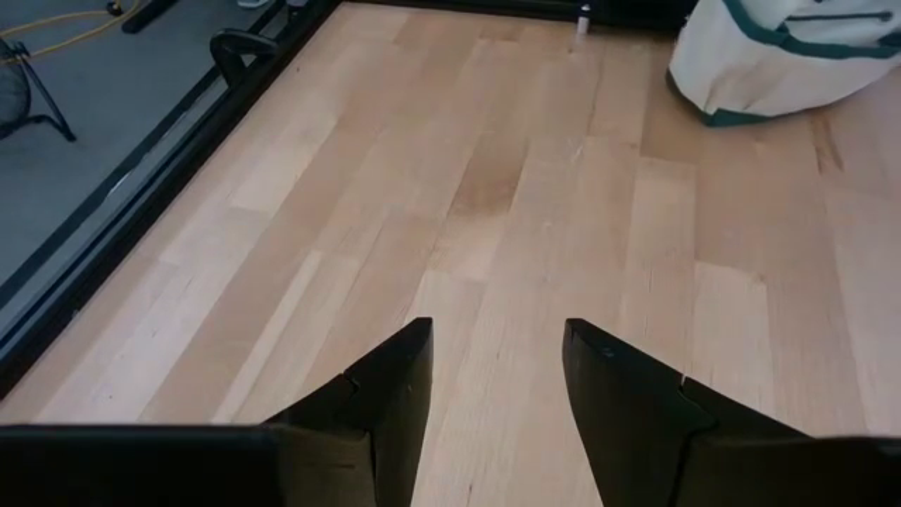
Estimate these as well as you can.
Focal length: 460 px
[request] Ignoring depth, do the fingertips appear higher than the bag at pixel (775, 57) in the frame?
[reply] No.
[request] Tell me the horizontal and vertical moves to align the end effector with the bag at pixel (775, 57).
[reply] Correction is 24.0 centimeters right and 8.3 centimeters up.
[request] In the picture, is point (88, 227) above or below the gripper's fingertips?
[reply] Point (88, 227) appears above the gripper's fingertips in the picture.
